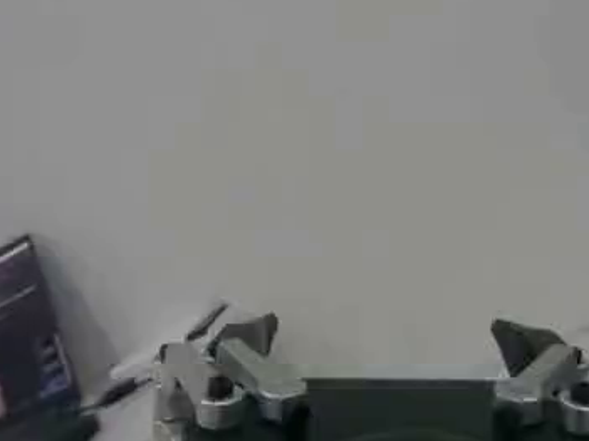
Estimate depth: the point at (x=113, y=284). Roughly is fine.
84 cm.

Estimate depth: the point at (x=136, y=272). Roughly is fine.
83 cm.

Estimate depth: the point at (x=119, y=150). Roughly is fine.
79 cm.

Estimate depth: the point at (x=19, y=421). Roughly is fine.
84 cm.

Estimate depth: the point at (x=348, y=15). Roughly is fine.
66 cm.

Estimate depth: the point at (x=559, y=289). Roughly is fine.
68 cm.

